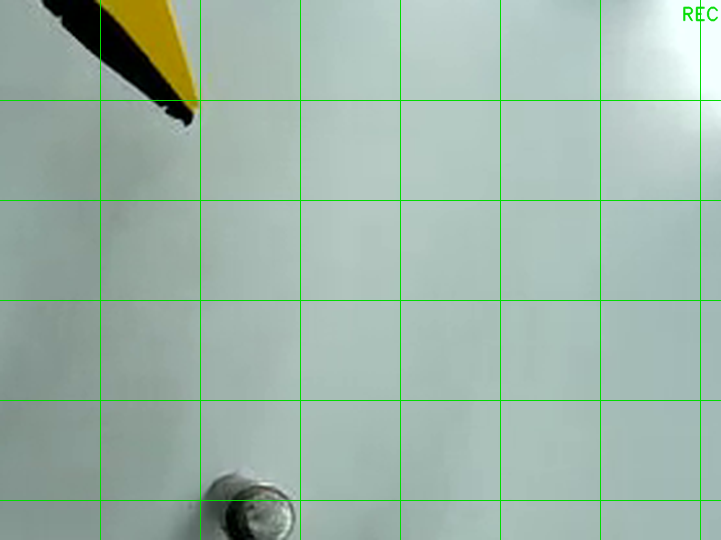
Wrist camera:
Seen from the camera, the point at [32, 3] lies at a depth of 18.4cm.
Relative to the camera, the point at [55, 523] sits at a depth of 12.9cm.
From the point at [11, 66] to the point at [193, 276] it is 11.5cm.
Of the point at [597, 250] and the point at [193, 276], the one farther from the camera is the point at [597, 250].
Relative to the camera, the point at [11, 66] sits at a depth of 17.2cm.
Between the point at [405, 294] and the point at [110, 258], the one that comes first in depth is the point at [110, 258].
